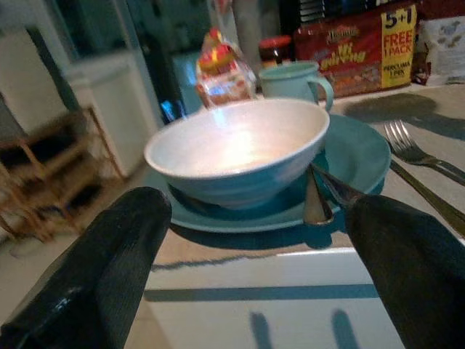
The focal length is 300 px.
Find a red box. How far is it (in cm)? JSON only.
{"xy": [357, 45], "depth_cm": 46.2}
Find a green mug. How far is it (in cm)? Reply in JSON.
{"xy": [294, 82], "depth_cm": 38.1}
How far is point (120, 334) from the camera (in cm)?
7.0
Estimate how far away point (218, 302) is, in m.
0.273
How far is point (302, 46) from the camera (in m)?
0.484
